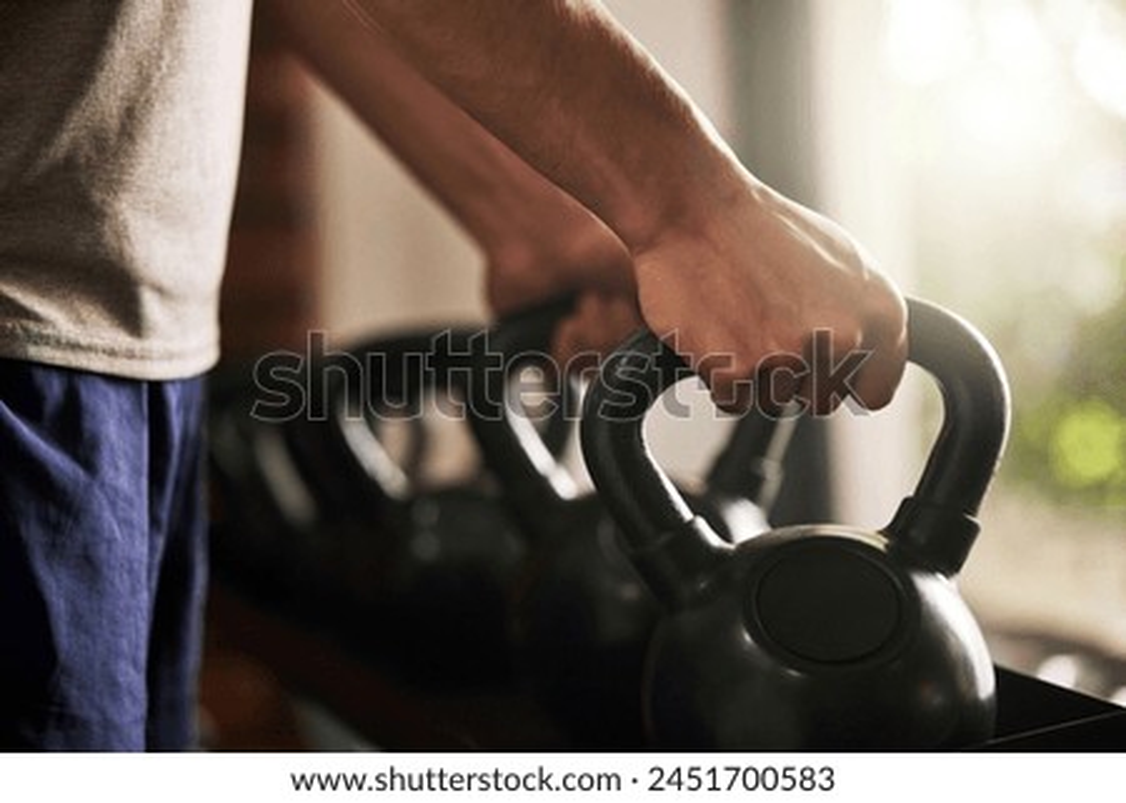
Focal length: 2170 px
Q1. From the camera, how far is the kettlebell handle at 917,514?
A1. Close to 0.931 m.

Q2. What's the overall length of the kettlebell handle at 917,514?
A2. Around 0.180 m long.

